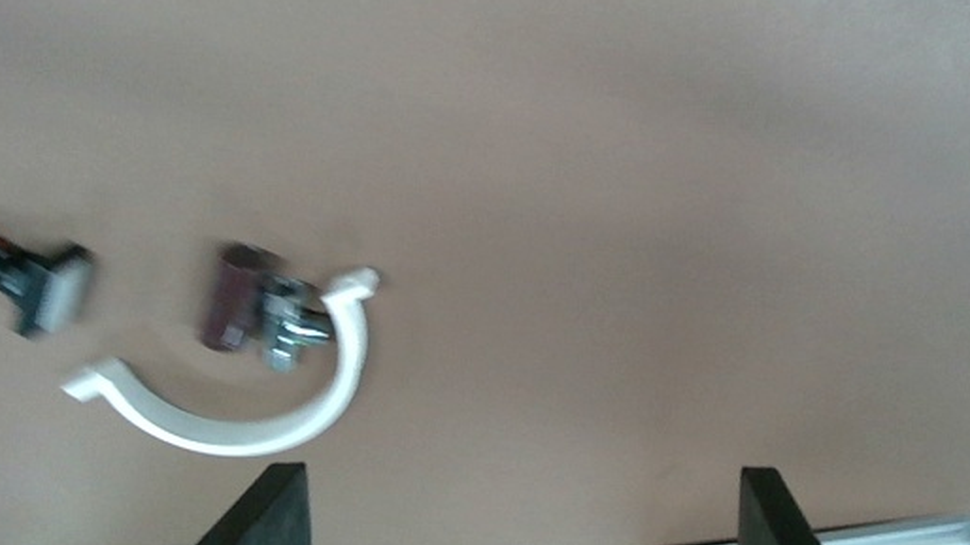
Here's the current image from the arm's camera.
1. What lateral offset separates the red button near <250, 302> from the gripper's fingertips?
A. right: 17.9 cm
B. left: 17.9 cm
B
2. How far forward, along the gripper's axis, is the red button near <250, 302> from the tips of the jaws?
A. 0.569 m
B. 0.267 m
B
